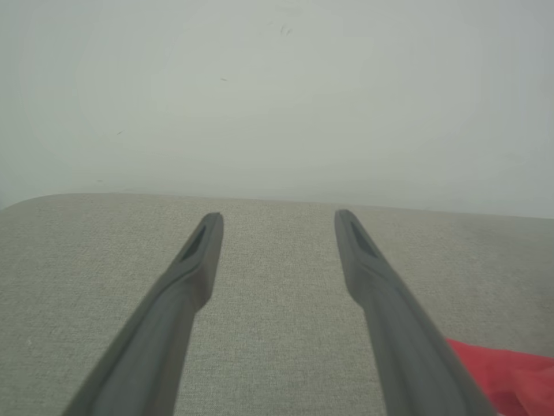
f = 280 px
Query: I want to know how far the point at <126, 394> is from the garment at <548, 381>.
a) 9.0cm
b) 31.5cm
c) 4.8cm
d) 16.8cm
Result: b)
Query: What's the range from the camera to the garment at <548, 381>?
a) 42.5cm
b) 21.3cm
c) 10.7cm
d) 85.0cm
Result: b)
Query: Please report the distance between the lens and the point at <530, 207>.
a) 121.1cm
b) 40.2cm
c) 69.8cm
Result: c)
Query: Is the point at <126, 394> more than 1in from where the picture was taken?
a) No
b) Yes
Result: b)
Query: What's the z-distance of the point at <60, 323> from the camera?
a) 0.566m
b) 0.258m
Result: b)
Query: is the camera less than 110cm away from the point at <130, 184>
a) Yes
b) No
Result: a)
